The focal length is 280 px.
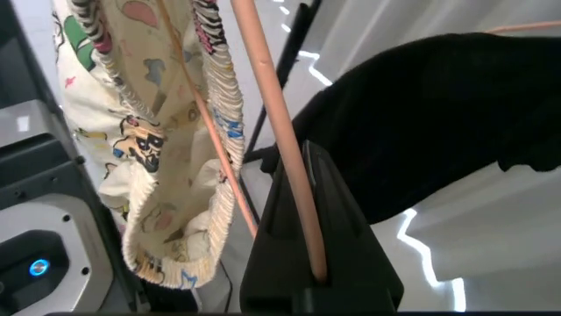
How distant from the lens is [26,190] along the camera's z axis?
12.60 inches

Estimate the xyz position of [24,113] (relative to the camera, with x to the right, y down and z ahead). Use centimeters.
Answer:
(-29.5, -5.3, 32.6)

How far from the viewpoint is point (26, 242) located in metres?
0.292

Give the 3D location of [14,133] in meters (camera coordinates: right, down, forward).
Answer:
(-0.297, -0.029, 0.315)

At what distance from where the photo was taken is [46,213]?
0.299m

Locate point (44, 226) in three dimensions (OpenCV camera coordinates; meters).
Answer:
(-0.246, 0.070, 0.295)

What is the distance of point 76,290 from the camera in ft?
0.901

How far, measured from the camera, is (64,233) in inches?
11.61

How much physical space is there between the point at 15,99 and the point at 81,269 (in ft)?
0.737

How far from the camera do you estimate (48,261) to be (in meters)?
0.296

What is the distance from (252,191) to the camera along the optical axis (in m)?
1.198

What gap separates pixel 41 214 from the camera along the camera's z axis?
29.8 centimetres

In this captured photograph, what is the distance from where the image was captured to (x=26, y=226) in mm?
292

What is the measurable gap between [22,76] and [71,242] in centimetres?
22.5
